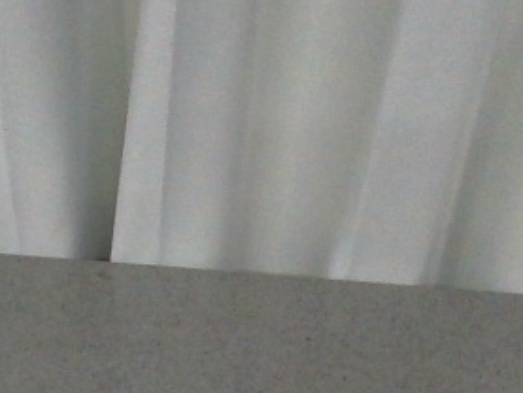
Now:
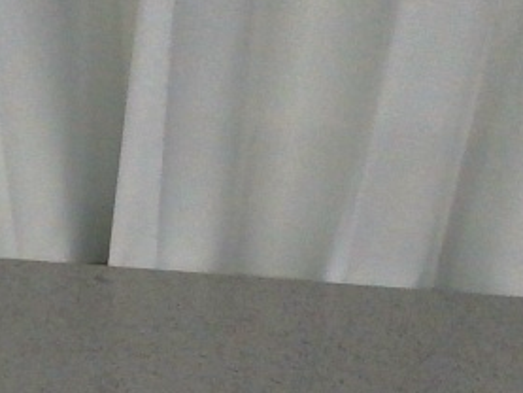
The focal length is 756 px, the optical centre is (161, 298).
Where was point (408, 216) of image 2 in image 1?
[412, 213]
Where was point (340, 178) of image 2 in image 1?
[344, 175]
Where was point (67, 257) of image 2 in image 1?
[69, 253]
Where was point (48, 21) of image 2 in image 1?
[50, 16]
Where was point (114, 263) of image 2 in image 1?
[116, 259]
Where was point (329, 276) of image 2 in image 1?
[332, 273]
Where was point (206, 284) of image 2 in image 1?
[209, 280]
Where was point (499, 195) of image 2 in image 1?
[503, 192]
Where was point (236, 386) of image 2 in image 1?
[239, 383]
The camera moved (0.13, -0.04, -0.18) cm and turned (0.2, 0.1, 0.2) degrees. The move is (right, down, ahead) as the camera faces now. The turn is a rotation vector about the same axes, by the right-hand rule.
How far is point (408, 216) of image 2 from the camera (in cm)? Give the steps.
In image 1: (412, 213)
Lens distortion: small
Without the rotation = (412, 213) rotated by (-0.2, -0.1, -0.2) degrees = (410, 215)
Disparity in x = 410 - 408 = 2 px, too small to triangulate
Estimated depth ≈ 64.4 cm
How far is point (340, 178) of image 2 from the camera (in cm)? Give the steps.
In image 1: (344, 175)
Lens distortion: small
Without the rotation = (344, 175) rotated by (-0.2, -0.1, -0.2) degrees = (342, 177)
Disparity in x = 342 - 340 = 2 px, too small to triangulate
Estimated depth ≈ 64.7 cm
